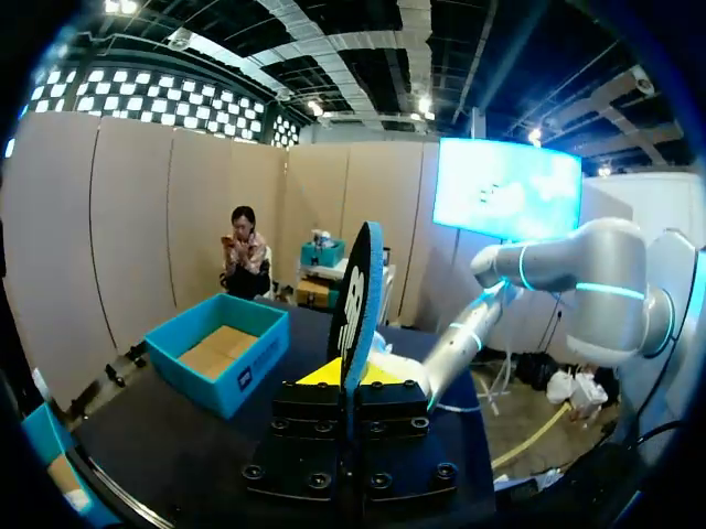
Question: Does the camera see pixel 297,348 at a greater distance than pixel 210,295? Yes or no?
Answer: no

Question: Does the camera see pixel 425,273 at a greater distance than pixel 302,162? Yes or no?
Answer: no

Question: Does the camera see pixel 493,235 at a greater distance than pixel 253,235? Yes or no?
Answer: no

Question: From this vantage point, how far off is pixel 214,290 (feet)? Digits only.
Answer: 7.2

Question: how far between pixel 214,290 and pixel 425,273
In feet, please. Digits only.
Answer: 7.0

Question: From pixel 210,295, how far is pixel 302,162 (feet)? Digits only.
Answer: 5.8

